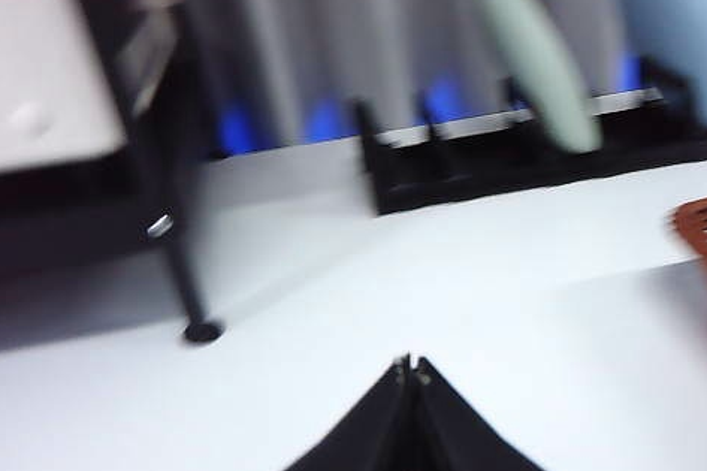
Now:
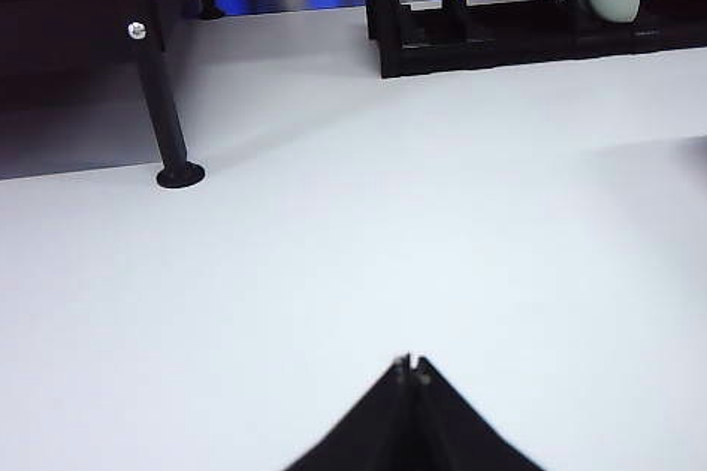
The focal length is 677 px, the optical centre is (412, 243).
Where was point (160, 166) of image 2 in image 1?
[183, 325]
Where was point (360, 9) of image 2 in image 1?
[355, 141]
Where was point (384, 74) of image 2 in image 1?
[378, 211]
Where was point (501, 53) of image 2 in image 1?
[481, 185]
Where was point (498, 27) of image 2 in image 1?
[477, 160]
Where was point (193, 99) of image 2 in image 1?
[208, 248]
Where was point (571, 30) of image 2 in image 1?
[540, 162]
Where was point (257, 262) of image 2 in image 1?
[273, 421]
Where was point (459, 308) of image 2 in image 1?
hidden
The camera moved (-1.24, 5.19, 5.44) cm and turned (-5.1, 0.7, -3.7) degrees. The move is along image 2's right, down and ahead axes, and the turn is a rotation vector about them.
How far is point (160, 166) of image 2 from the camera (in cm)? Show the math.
In image 1: (183, 325)
Lens distortion: small
Corrected for the turn = (183, 325) rotated by (5.1, -0.7, 3.7) degrees = (172, 249)
Disparity in y = 249 − 166 = 83 px
Pixels from centre = 249 − 243 = 6 px
Depth = (focal length × move down − pixels from centre × move ahead) / disparity = (677 × 5.19 − 6 × 5.44) / 83 = (3513.63 − 32.64) / 83 = 3480.99 / 83 = 41.9 cm
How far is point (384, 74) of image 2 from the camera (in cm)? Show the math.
In image 1: (378, 211)
Lens distortion: small
Corrected for the turn = (378, 211) rotated by (5.1, -0.7, 3.7) degrees = (373, 148)
Disparity in y = 148 − 74 = 74 px
Pixels from centre = 148 − 243 = -95 px
Depth = (focal length × move down − pixels from centre × move ahead) / disparity = (677 × 5.19 − (-95) × 5.44) / 74 = (3513.63 − (-516.8)) / 74 = 4030.43 / 74 = 54.5 cm
